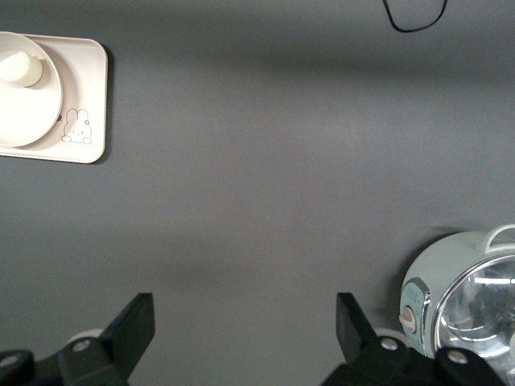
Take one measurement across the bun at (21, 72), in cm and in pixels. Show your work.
Physical size ≈ 5.8 cm
Edges: (21, 51), (21, 87)
Size in the image = 87 - 51 = 36 px
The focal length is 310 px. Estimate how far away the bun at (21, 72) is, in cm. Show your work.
Distance = focal length × physical size / size in the image = 310 × 5.8 / 36 = 49.9 cm
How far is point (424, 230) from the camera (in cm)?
56.0
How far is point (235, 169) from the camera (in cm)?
56.9
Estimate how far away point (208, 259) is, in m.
0.592
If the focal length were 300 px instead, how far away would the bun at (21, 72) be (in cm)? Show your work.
Distance = focal length × physical size / size in the image = 300 × 5.8 / 36 = 48.3 cm
